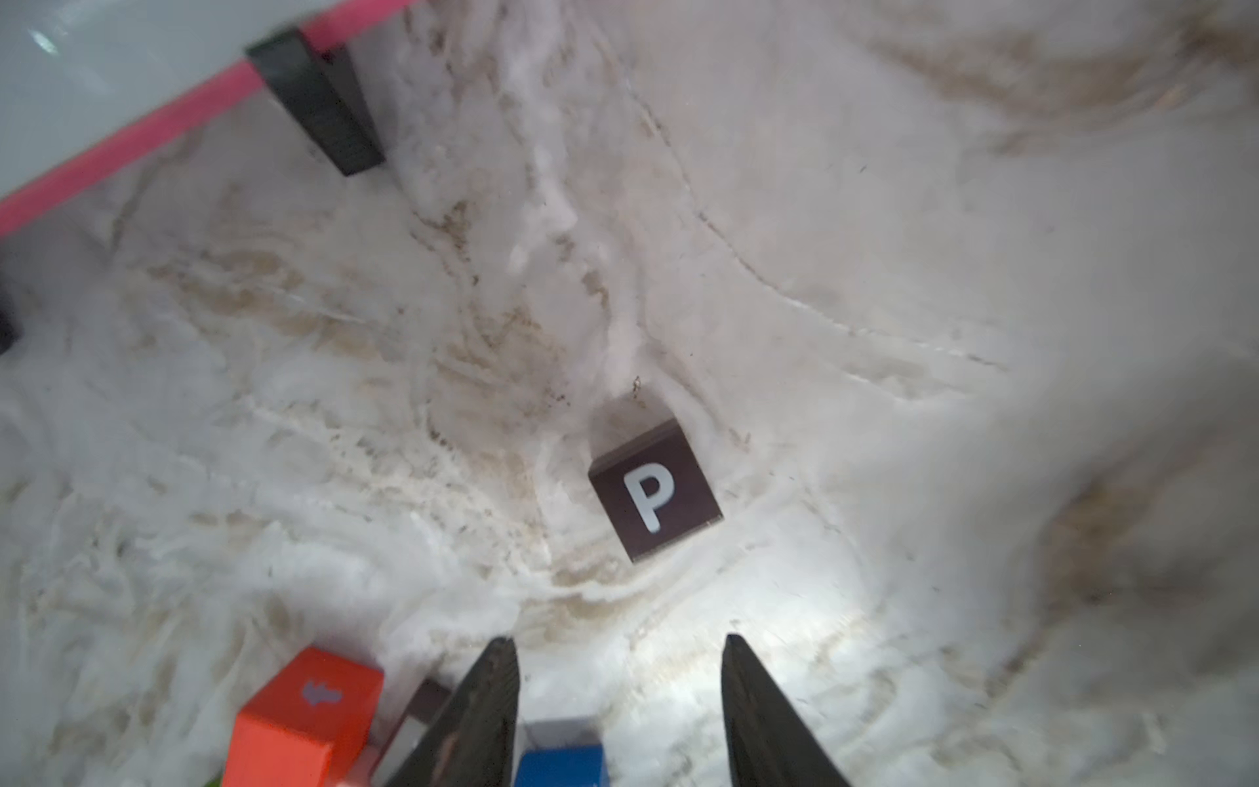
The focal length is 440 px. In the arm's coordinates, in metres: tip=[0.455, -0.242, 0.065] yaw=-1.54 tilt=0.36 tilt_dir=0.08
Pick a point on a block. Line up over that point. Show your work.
Block: at (299, 733)
Going straight down, the gripper lands at: (625, 557)
Offset right in the image: about -0.094 m
Offset up in the image: about -0.040 m
Image right, in the arm's axes = (cos(yaw), sin(yaw)) = (cos(-1.54), sin(-1.54)) = (0.031, -1.000)
Image up, in the arm's axes = (-sin(yaw), cos(yaw)) = (1.000, 0.031)
Move = offset right * image right + offset up * image up = -0.094 * (0.031, -1.000) + (-0.040) * (1.000, 0.031) = (-0.043, 0.093) m
New position = tip + move = (0.455, -0.242) + (-0.043, 0.093) = (0.412, -0.149) m
Distance to move = sqrt((-0.043)^2 + 0.093^2) = 0.102 m
Lined up to begin with (within 0.02 m)? 0.102 >= 0.02, so no
